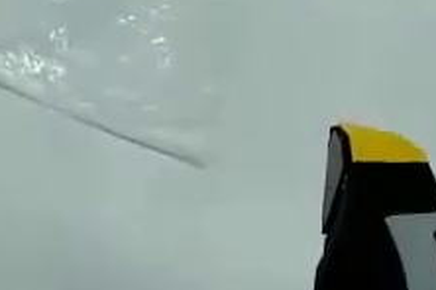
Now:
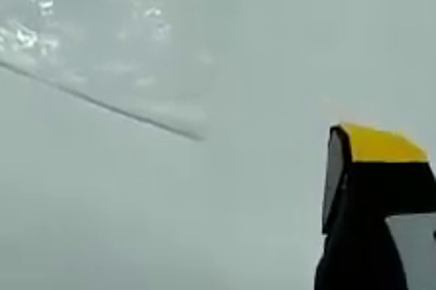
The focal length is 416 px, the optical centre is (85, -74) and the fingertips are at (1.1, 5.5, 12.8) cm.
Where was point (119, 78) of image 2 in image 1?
[124, 105]
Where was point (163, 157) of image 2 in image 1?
[166, 183]
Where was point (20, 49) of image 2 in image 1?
[27, 75]
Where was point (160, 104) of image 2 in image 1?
[163, 131]
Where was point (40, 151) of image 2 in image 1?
[45, 175]
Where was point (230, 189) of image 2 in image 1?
[230, 214]
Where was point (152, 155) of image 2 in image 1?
[155, 181]
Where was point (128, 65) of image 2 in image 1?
[133, 92]
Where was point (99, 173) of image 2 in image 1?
[102, 197]
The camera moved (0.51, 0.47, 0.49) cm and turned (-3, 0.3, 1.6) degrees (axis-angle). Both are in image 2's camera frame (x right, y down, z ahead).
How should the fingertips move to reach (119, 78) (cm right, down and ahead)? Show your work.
Match in image 1: (124, 105)
Lens distortion: too large to triangulate
Depth ≈ 23.9 cm
Right of the camera ≈ 2.0 cm
Down from the camera ≈ 9.2 cm
Offset = (right, down, depth) - fingertips = (2.0, 9.2, 23.9) - (1.1, 5.5, 12.8) = (0.9, 3.7, 11.1) cm
Would the fingertips close on that exact spot? no
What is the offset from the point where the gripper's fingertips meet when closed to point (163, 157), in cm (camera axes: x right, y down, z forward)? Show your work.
Match in image 1: (166, 183)
Lens distortion: too large to triangulate
Depth ≈ 18.4 cm
Right of the camera ≈ 3.9 cm
Down from the camera ≈ 11.7 cm
Offset = (right, down, depth) - fingertips = (3.9, 11.7, 18.4) - (1.1, 5.5, 12.8) = (2.8, 6.2, 5.6) cm
Would the fingertips close on that exact spot? no
